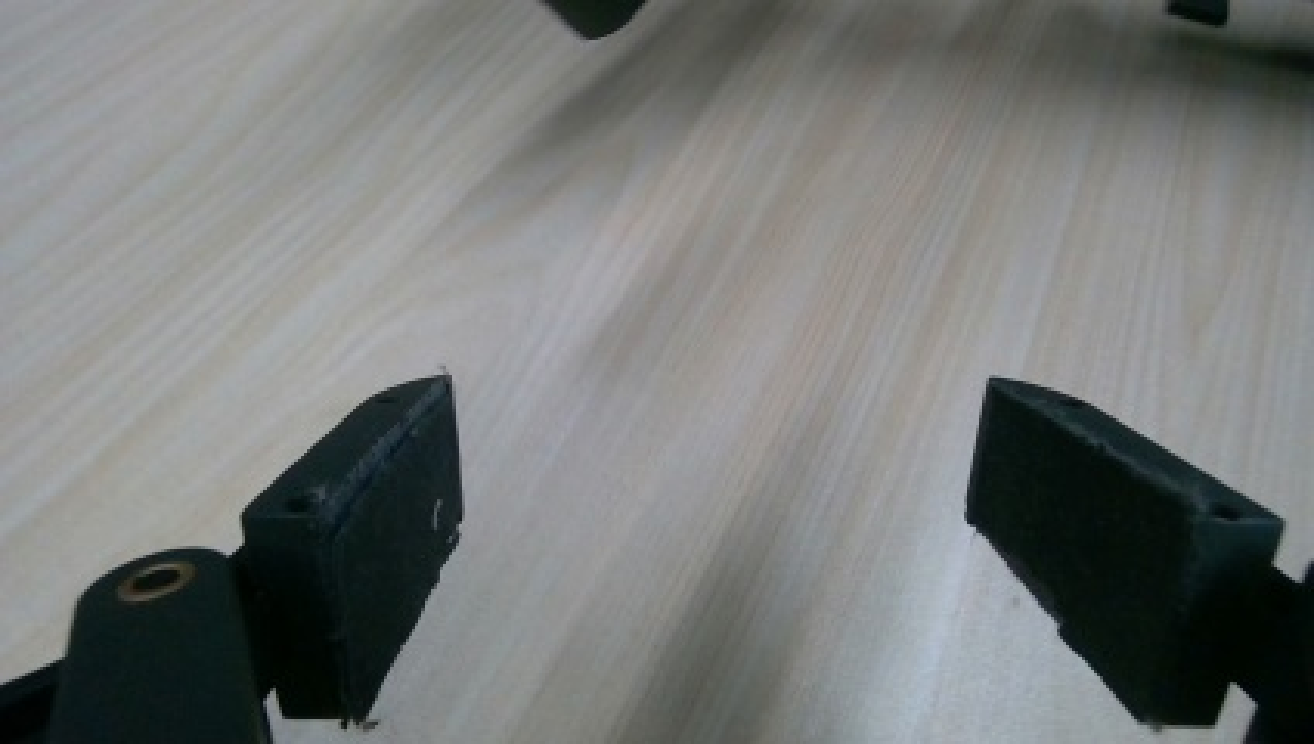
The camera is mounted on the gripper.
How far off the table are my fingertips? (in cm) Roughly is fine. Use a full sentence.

The fingertips are 5 cm off the table.

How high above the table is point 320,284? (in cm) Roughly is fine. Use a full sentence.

Relative to the table, the height of point 320,284 is 0 cm.

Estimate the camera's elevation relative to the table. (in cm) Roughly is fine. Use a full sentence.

The camera is 15 cm above the table.

